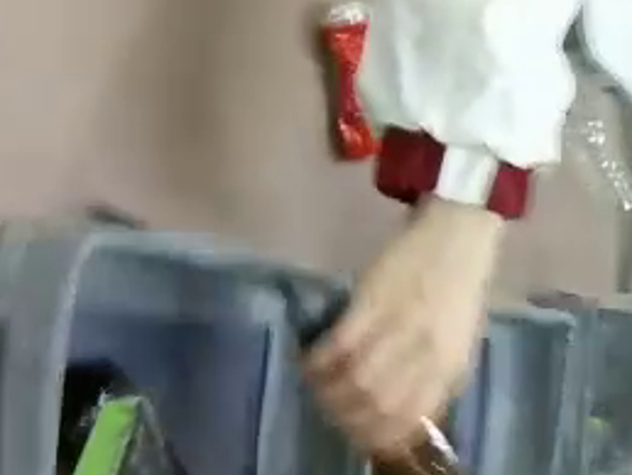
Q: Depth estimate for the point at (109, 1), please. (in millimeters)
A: 524 mm from the camera.
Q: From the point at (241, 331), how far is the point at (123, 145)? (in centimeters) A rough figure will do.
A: 16 cm
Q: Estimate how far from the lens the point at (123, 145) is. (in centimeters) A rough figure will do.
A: I'd say 54 cm.
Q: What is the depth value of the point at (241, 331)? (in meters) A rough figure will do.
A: 0.61 m, roughly.
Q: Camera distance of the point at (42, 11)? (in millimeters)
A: 484 mm or so.
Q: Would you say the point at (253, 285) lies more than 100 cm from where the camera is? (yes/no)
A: No.
